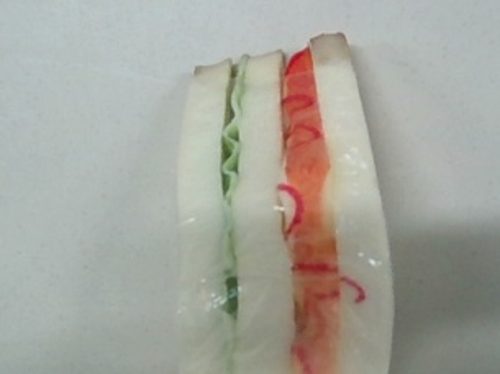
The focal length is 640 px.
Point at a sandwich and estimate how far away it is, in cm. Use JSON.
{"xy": [282, 274], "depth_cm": 14.5}
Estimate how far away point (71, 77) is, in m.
0.199
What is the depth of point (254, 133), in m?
0.174
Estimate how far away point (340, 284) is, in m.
0.144
